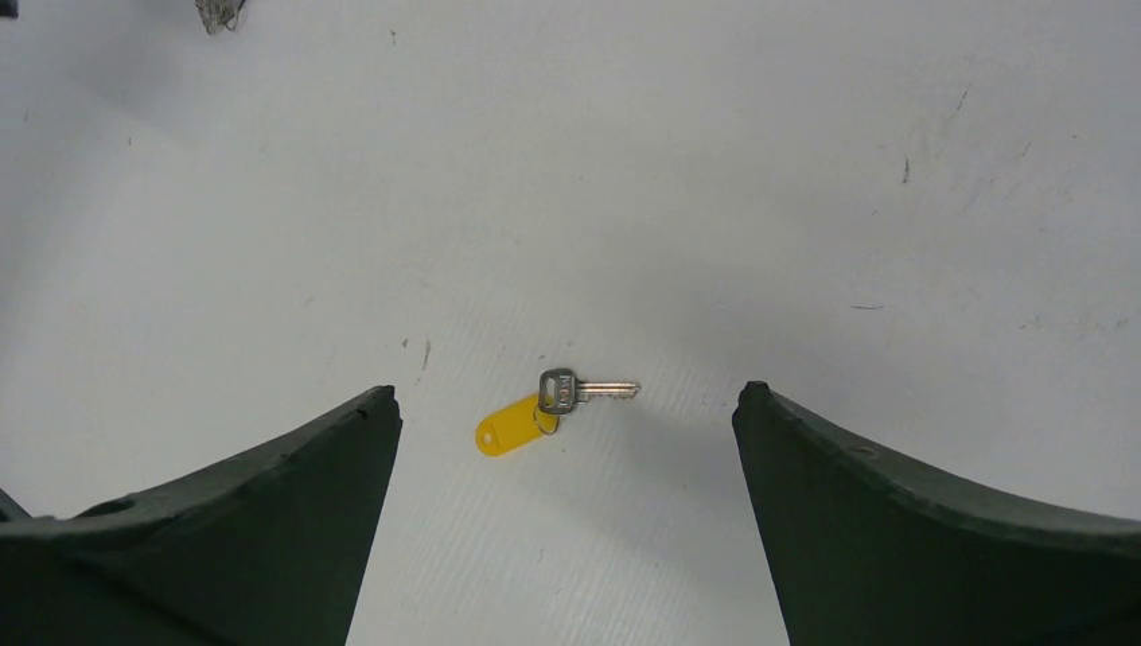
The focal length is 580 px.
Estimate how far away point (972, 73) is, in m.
0.274
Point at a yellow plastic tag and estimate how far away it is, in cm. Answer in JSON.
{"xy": [521, 423], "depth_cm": 31.0}
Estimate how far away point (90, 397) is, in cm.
41.3
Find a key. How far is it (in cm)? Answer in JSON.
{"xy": [564, 390], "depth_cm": 30.5}
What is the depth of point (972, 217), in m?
0.264
